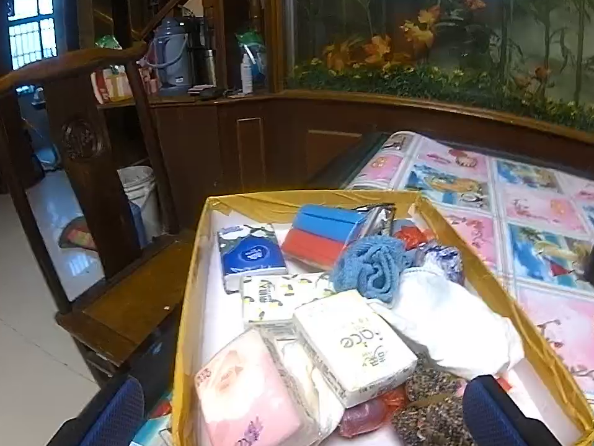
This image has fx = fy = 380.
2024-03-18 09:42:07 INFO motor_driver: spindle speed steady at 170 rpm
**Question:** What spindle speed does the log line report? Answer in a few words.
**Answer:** 170 rpm

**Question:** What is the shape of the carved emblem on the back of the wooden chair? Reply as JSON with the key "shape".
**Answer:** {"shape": "round"}

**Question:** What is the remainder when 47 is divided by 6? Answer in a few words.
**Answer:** 5

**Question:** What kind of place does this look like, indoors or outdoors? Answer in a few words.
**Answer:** Indoors, in a furnished room

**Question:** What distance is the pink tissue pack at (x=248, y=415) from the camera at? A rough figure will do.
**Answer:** 18 cm

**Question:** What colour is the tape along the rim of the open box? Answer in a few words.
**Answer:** Yellow

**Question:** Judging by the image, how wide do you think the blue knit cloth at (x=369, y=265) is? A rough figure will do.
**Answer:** 4 cm

